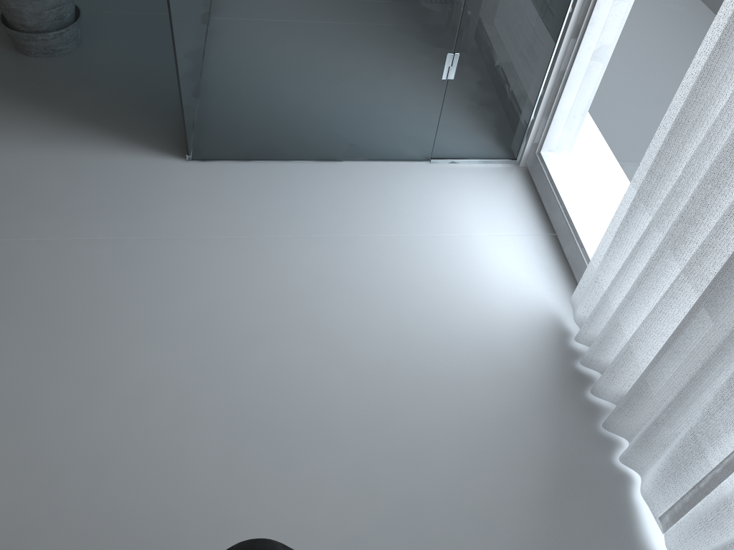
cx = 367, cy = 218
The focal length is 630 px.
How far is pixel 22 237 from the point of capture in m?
1.85

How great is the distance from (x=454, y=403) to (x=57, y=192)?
137cm

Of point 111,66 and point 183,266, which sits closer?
point 183,266

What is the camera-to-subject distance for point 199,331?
5.52 ft

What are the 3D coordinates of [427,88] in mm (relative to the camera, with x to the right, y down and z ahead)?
(196, -422, 2050)

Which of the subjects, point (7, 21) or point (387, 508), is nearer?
point (387, 508)

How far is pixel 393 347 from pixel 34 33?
6.11 feet

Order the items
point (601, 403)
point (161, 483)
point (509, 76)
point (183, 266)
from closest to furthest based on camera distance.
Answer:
point (161, 483)
point (601, 403)
point (183, 266)
point (509, 76)

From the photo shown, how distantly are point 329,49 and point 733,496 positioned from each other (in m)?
1.49

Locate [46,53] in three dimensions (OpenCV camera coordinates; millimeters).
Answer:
(-1260, -650, 2487)

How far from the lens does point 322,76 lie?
6.47 ft

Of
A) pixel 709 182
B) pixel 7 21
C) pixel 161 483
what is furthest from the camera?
pixel 7 21

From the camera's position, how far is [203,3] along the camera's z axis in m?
1.76

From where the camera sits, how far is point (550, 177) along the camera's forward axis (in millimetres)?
2124

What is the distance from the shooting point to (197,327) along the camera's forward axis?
1689 millimetres

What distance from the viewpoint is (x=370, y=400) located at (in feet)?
5.21

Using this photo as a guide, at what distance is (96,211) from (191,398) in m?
0.73

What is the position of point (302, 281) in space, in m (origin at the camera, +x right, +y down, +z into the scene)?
(-0.19, 0.18, 1.84)

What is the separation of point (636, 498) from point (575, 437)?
0.18 meters

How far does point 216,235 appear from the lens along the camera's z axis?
193cm

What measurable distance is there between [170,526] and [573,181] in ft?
4.98

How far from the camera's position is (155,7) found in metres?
2.87

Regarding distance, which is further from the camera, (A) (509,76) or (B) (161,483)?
(A) (509,76)
